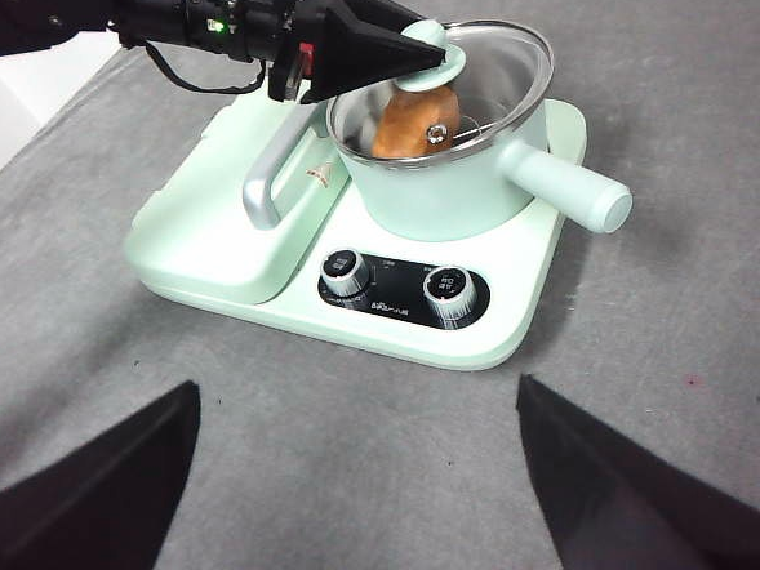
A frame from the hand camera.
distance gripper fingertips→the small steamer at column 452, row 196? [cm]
28.8 centimeters

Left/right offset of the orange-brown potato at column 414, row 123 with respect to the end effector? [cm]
right: 3.9 centimeters

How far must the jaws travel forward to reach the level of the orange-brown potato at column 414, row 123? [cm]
30.5 centimeters

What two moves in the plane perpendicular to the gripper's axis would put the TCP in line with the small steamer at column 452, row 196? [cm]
right: 6.4 centimeters / down: 3.1 centimeters

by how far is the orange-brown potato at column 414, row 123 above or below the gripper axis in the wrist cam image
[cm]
up: 1.4 centimeters

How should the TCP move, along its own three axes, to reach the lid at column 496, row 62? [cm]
right: 9.9 centimeters / up: 5.2 centimeters / forward: 33.7 centimeters

